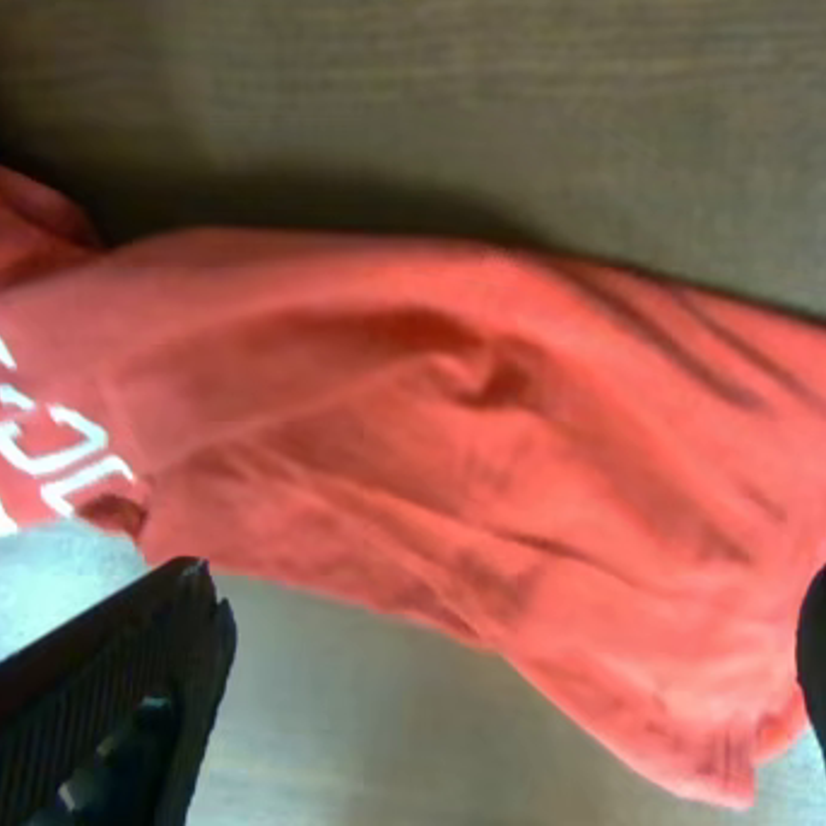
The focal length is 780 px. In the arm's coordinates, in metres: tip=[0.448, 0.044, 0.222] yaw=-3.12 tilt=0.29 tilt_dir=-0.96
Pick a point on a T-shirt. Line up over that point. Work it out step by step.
T-shirt: pixel (543, 451)
Spot straight below the gripper: (607, 375)
Gap right in the image ≈ -0.025 m
Gap up in the image ≈ -0.031 m
Image right, in the arm's axes = (cos(yaw), sin(yaw)) = (cos(-3.12), sin(-3.12)) = (-1.000, -0.022)
Image up, in the arm's axes = (-sin(yaw), cos(yaw)) = (0.022, -1.000)
Move = gap right · image right + gap up · image up = -0.025 · (-1.000, -0.022) + (-0.031) · (0.022, -1.000) = (0.024, 0.032) m
Goal = tip + move = (0.448, 0.044) + (0.024, 0.032) = (0.472, 0.076) m
Length of the move = √(0.024² + 0.032²) = 0.040 m
Lined up already (within 0.02 m)? 0.040 ≥ 0.02, so no
